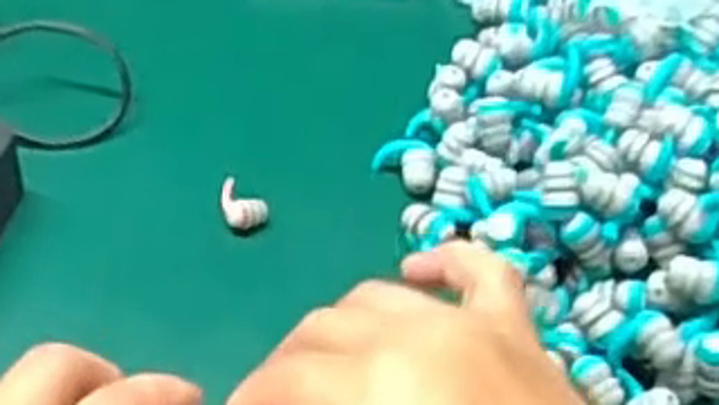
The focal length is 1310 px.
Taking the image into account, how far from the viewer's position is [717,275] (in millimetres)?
440

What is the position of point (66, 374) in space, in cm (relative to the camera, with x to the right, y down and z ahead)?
(-8.4, 4.9, 36.9)

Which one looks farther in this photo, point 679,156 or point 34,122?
point 34,122

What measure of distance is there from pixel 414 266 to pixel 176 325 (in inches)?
4.97

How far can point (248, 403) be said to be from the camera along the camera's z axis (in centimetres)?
36.3

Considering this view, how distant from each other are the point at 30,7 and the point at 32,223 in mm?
123

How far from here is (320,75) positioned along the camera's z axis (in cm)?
55.5

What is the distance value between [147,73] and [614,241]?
8.20 inches

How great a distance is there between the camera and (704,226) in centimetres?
44.6

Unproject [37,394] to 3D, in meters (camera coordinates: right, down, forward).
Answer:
(-0.091, 0.054, 0.361)

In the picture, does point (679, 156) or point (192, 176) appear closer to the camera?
point (679, 156)

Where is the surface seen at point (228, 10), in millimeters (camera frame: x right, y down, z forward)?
(-57, -83, 569)

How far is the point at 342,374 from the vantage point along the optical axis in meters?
0.33

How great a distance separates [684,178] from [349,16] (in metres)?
0.18

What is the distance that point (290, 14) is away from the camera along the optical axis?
57.1 centimetres

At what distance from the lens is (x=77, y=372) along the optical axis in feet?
1.23

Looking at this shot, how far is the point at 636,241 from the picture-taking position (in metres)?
0.46

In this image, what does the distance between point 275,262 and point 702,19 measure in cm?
18.1

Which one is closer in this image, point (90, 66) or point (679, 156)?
point (679, 156)

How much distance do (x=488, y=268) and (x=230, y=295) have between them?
14.8 cm

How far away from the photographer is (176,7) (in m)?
0.57
